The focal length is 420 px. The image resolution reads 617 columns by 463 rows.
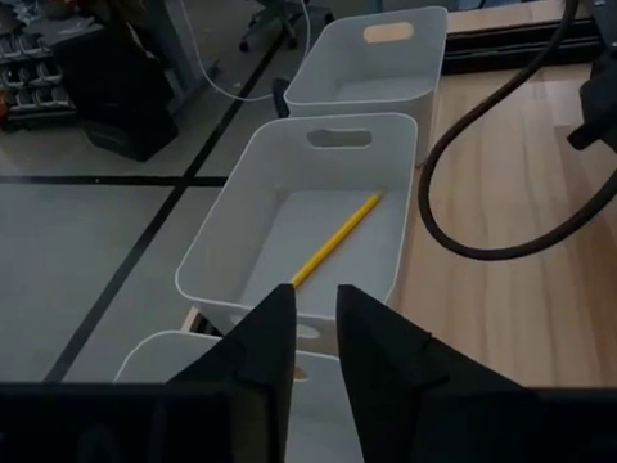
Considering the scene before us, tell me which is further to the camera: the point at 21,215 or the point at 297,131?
the point at 21,215

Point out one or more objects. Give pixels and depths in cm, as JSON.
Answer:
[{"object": "bins", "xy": [341, 220], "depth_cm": 37.6}]

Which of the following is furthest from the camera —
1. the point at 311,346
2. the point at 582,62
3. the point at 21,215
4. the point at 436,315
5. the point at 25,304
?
the point at 21,215

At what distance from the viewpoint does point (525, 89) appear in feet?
1.517

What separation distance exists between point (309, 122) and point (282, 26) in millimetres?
2951

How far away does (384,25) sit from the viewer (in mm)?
501

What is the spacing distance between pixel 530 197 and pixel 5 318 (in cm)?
186.0

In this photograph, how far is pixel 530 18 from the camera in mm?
555

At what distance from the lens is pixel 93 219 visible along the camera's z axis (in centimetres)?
187.9

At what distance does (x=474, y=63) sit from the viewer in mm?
501

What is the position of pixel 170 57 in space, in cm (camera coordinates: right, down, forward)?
(-79.0, -99.3, 233.0)

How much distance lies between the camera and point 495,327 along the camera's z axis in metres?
0.285

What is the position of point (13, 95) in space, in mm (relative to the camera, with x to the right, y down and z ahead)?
(-1862, -857, 2507)

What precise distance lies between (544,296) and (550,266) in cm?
2.7

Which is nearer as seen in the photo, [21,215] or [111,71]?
[111,71]

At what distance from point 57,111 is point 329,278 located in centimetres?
274.5

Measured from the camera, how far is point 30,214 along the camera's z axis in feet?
6.667

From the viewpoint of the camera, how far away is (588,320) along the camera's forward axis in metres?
0.275
